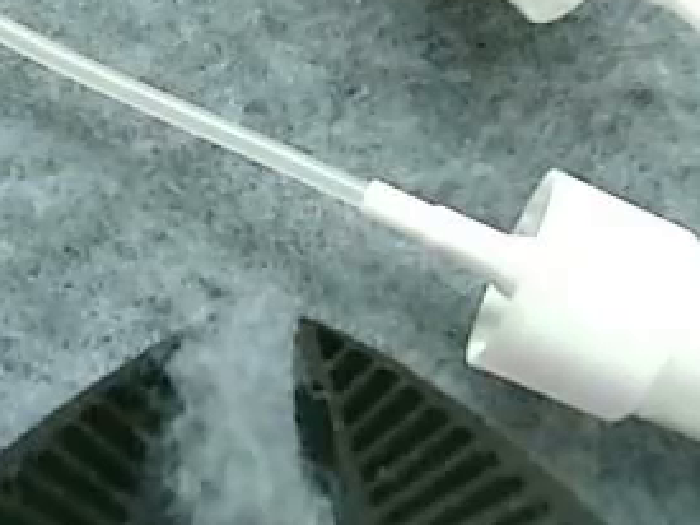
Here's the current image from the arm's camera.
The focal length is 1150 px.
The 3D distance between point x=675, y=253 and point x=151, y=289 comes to 6.1 centimetres.
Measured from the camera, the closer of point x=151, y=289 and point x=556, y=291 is point x=556, y=291.
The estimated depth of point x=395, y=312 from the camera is 13.9 centimetres.
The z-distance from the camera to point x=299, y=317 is 13.9 centimetres.
